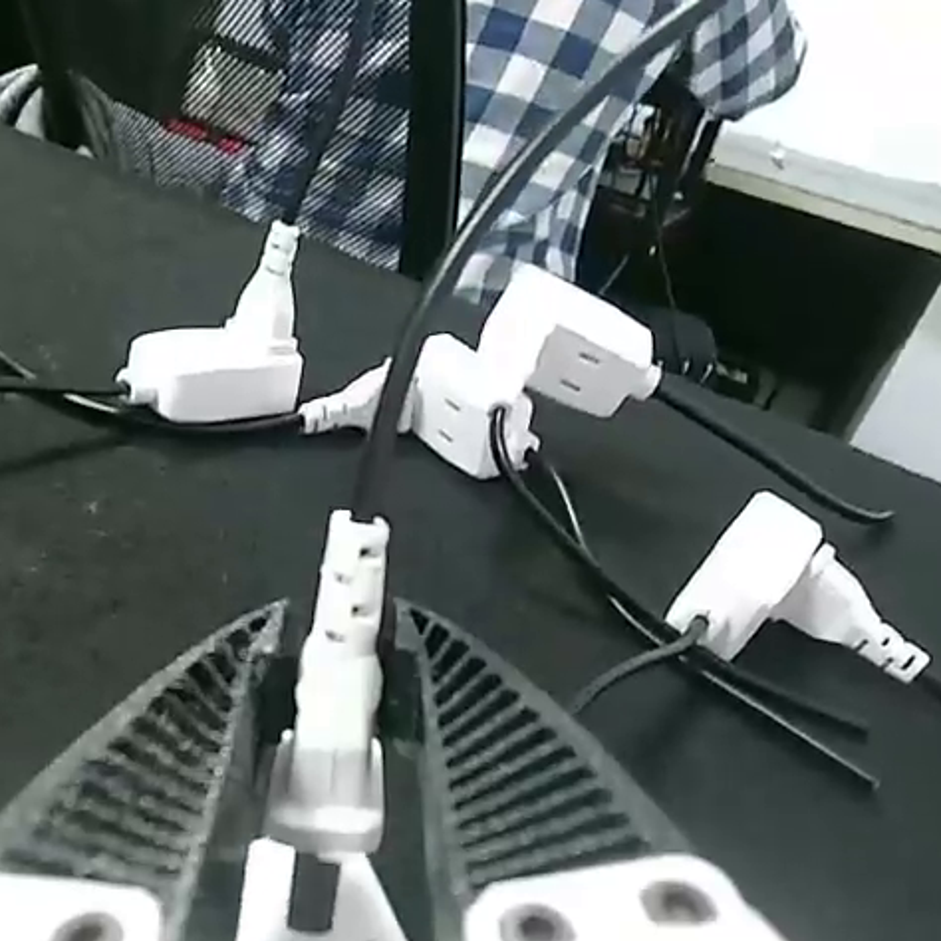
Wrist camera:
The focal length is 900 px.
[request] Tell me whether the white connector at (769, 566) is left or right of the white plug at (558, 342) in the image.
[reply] right
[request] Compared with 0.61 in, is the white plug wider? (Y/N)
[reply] Y
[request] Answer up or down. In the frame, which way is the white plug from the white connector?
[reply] up
